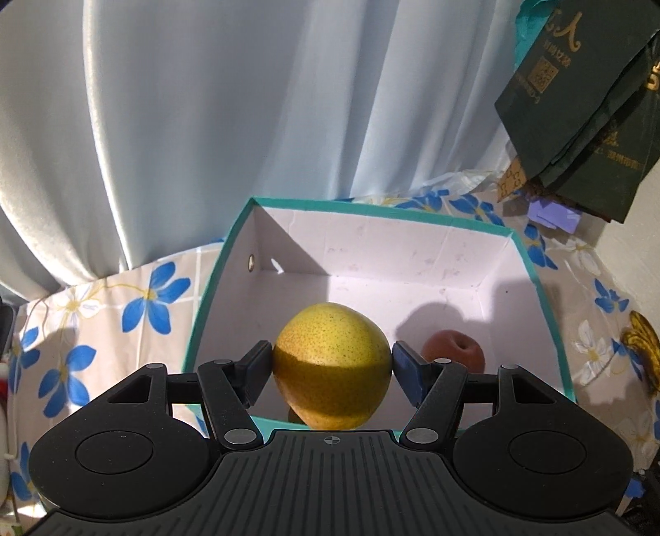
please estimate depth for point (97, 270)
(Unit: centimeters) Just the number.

32.7

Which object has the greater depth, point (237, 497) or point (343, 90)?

point (343, 90)

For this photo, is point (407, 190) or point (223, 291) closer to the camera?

point (223, 291)

